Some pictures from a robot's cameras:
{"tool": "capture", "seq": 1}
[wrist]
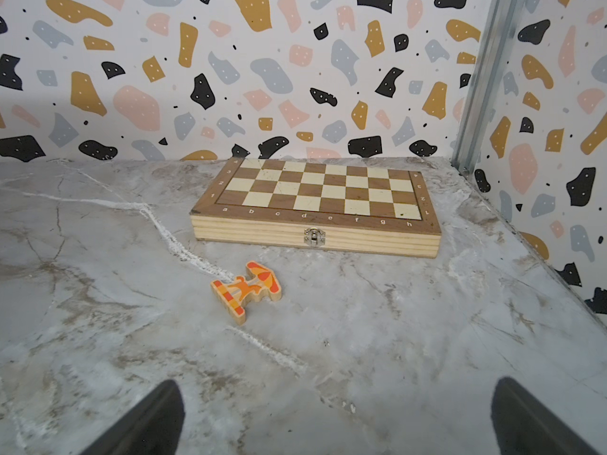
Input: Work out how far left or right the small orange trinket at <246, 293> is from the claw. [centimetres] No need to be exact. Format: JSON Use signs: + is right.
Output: {"right_cm": -7}
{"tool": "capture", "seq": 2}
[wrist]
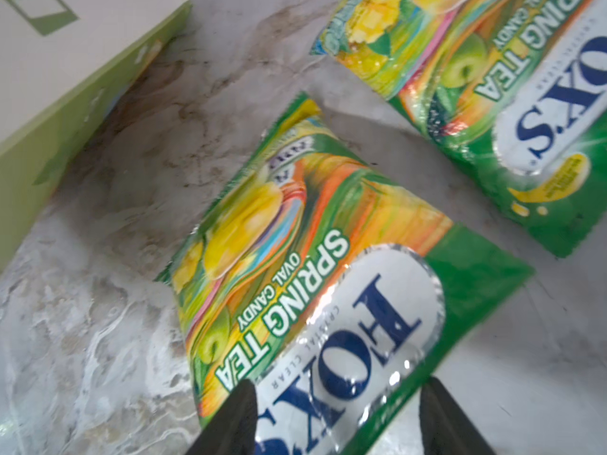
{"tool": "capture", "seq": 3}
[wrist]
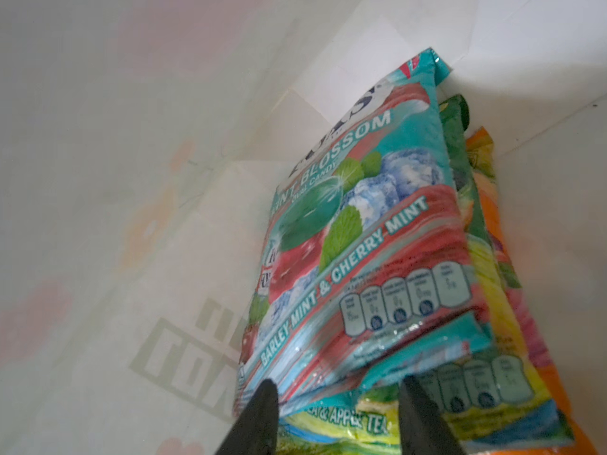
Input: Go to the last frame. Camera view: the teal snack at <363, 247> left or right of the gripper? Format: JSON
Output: {"answer": "right"}
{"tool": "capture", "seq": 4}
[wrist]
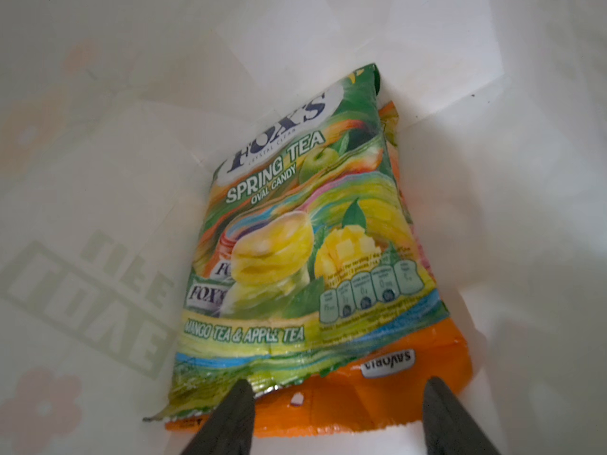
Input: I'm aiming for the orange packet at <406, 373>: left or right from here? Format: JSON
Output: {"answer": "right"}
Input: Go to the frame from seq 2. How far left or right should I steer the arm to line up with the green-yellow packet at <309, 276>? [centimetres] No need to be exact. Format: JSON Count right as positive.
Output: {"right_cm": -1}
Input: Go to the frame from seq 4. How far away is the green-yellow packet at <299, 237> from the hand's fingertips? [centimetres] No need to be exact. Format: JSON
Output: {"answer_cm": 7}
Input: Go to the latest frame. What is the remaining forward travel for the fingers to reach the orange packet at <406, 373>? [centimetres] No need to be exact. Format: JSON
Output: {"answer_cm": 2}
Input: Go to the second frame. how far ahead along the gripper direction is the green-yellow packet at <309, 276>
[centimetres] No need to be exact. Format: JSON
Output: {"answer_cm": 4}
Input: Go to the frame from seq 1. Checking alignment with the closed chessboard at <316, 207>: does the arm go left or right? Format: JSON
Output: {"answer": "left"}
